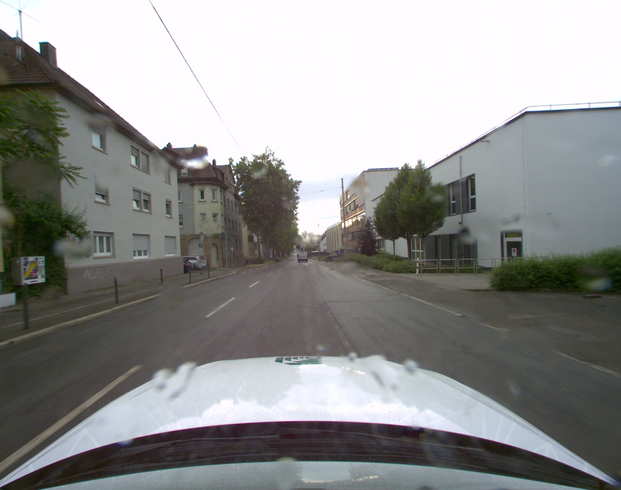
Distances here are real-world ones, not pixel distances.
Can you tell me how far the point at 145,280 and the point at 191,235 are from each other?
1889 centimetres

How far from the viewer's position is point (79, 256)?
12905 mm

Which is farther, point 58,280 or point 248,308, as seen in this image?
point 58,280

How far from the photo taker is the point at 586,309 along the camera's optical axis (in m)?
6.37

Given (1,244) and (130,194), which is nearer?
(1,244)

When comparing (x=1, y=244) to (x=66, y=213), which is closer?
(x=1, y=244)

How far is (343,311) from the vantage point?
23.5ft

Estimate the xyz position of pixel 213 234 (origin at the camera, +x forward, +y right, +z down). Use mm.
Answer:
(36439, -12758, -1390)

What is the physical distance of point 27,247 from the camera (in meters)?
10.6

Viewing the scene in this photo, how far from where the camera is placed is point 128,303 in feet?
28.2

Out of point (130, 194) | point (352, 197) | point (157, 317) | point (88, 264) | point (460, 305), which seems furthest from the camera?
point (352, 197)

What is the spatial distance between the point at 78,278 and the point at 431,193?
814 inches

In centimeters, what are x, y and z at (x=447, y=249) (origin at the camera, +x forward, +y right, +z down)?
(2482, 1162, 41)

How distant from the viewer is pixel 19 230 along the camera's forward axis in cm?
1023

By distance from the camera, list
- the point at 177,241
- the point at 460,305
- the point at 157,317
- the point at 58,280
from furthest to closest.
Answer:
the point at 177,241 > the point at 58,280 > the point at 460,305 > the point at 157,317

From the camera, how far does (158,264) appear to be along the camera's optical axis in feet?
66.7

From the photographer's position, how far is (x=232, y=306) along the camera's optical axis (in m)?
7.95

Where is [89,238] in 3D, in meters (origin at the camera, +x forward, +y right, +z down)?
(11.63, -9.45, -0.29)

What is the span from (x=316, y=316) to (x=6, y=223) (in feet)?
39.1

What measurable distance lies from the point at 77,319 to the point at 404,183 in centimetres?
2144

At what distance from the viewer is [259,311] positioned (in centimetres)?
718

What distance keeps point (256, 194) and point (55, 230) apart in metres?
25.0

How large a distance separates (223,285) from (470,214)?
59.8 ft
